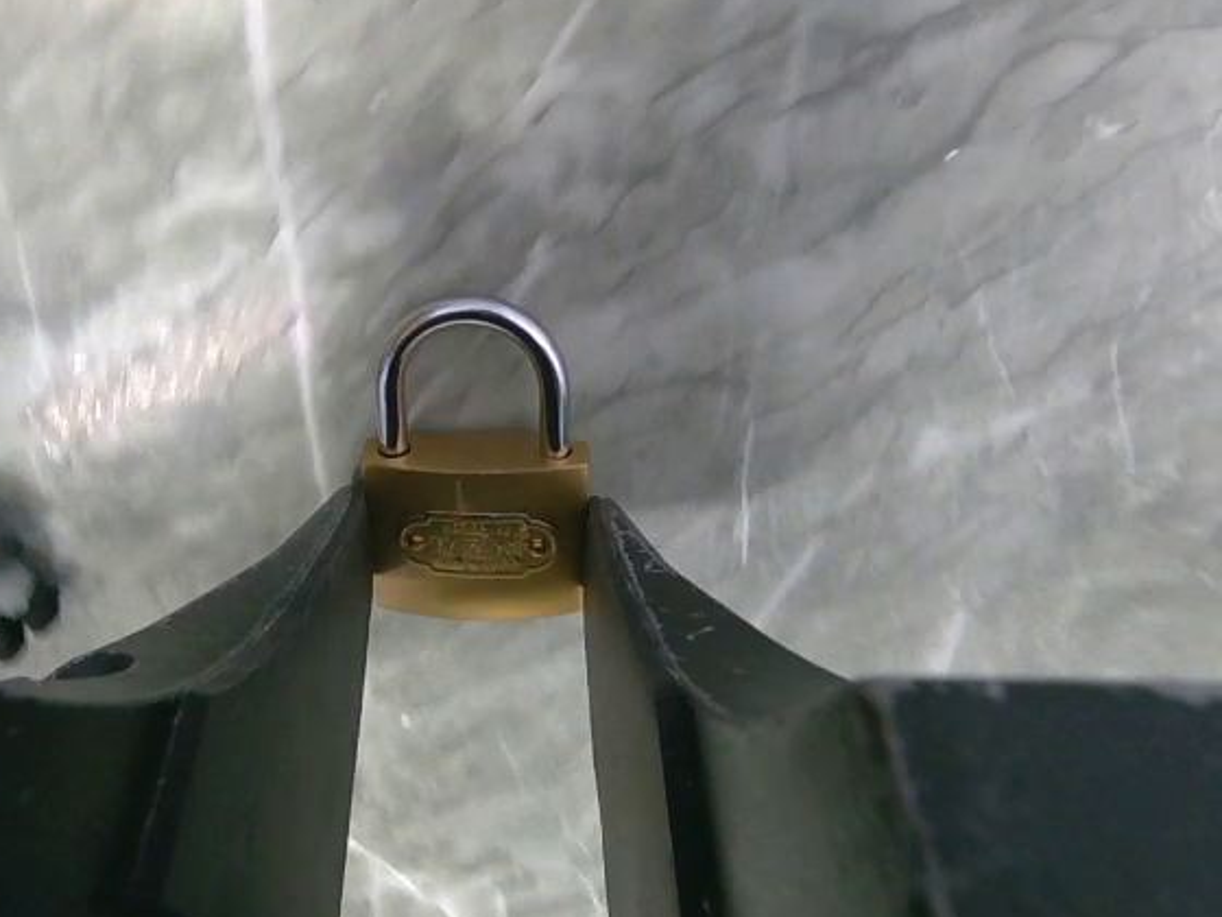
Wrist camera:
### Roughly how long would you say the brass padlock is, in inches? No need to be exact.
Around 2 in

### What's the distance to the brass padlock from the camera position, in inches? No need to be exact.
Around 5 in

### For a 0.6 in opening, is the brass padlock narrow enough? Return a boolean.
False

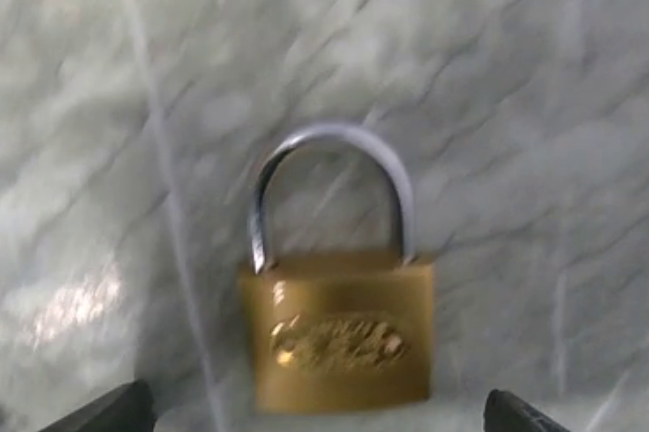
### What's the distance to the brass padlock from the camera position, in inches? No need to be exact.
Around 5 in

